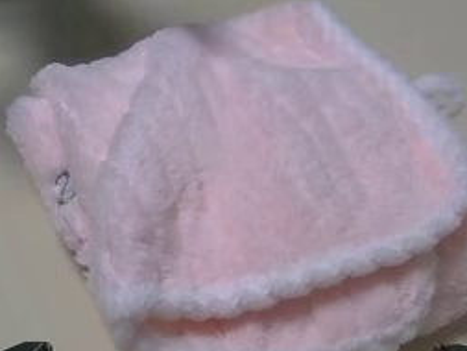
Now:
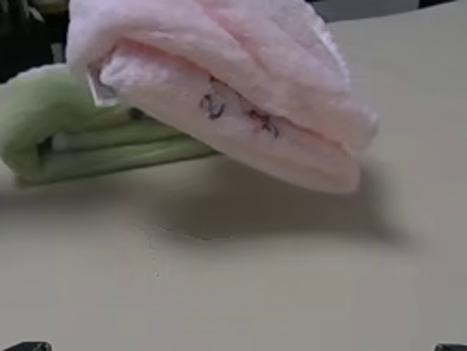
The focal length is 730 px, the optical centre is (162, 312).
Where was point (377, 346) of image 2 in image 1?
out of view
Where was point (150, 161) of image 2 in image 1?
out of view
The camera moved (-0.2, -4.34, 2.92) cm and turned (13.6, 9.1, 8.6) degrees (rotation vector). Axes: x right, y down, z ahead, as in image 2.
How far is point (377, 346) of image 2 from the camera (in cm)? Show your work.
Match in image 1: out of view, so can't triangulate
Depth: about 30.3 cm
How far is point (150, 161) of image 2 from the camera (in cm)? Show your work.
Match in image 1: out of view, so can't triangulate
Depth: about 47.9 cm
